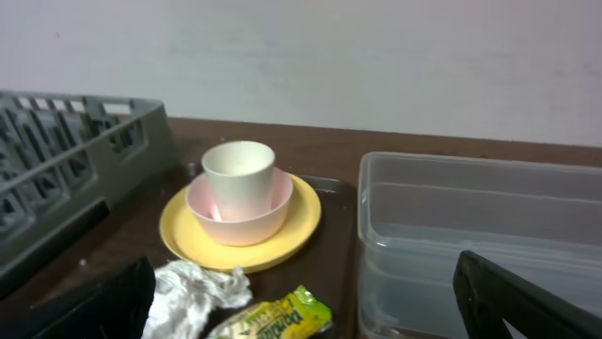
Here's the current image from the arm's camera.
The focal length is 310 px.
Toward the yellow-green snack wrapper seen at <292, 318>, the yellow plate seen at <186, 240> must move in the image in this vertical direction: down.
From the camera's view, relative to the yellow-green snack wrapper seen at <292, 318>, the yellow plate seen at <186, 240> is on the left.
